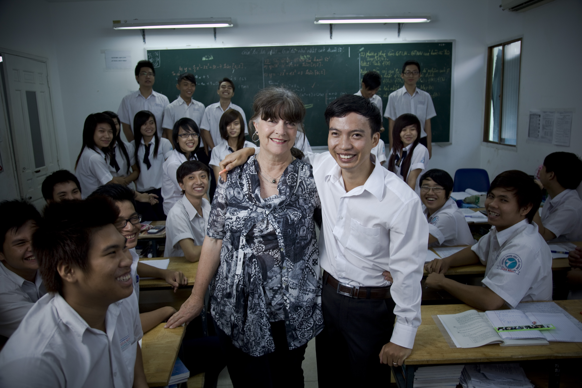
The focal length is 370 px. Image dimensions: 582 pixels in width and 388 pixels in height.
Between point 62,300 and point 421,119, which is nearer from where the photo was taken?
point 62,300

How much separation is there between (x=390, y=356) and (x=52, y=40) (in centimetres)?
607

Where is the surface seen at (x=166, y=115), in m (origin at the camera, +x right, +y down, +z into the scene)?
(-1.72, -1.07, 5.07)

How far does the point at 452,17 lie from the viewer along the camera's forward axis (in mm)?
5375

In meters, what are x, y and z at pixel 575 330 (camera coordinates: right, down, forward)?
(1.20, 0.58, 1.55)

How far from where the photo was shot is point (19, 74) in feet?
15.0

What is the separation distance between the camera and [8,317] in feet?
4.89

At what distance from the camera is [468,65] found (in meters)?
5.50

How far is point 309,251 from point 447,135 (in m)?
4.94

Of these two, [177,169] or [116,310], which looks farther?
[177,169]

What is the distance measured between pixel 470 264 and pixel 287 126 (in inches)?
63.1

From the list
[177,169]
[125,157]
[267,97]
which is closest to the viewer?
[267,97]

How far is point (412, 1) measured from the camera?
5.25 m

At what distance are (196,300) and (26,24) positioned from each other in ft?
16.6

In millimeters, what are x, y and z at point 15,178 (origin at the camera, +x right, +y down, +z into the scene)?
(-3319, -185, 4438)

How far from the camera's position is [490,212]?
6.45 ft

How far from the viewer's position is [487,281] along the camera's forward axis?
1.74 m

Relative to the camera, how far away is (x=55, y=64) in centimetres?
530

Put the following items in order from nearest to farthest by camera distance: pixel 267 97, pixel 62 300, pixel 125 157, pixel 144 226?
pixel 62 300
pixel 267 97
pixel 144 226
pixel 125 157

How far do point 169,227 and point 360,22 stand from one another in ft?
14.0

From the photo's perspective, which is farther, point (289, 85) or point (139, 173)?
point (289, 85)

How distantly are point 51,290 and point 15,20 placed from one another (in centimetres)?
503

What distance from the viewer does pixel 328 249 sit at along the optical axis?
151cm
